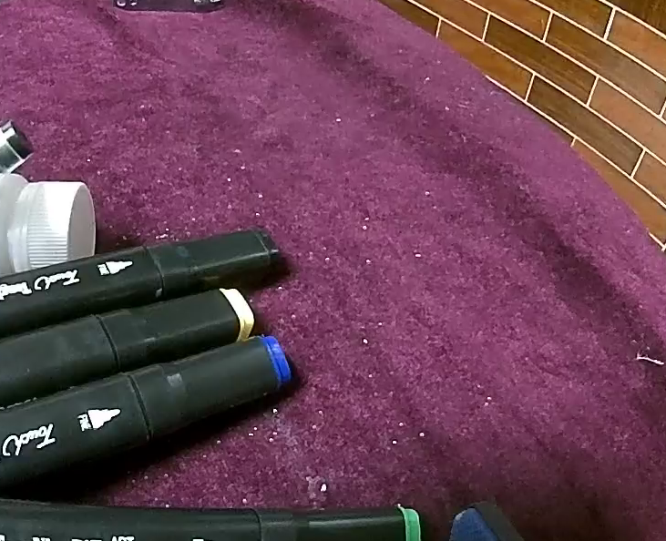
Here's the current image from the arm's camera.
How far does the curved wooden counter at 552,6 lie from the point of view of this shot?
A) 49.3 centimetres
B) 69.5 centimetres
=> B) 69.5 centimetres
What is the true 3D distance from the curved wooden counter at 552,6 to the deep purple velvety cloth at 434,188?
A) 67.9 centimetres
B) 106.8 centimetres
=> A) 67.9 centimetres
Which has the larger distance to the camera, the deep purple velvety cloth at 434,188 or pixel 196,413?
A) pixel 196,413
B) the deep purple velvety cloth at 434,188
=> B) the deep purple velvety cloth at 434,188
Work out how far pixel 384,503 is from pixel 527,22.
A) 80.7 centimetres
B) 163.3 centimetres
C) 114.8 centimetres
D) 232.2 centimetres
=> A) 80.7 centimetres
Could you estimate how far pixel 384,503 is from the camera?
A) 11.5 centimetres
B) 18.6 centimetres
=> A) 11.5 centimetres
Estimate the depth separation of pixel 516,218 relative to pixel 662,361.
A) 1.8 centimetres
B) 3.3 centimetres
C) 1.0 centimetres
=> B) 3.3 centimetres
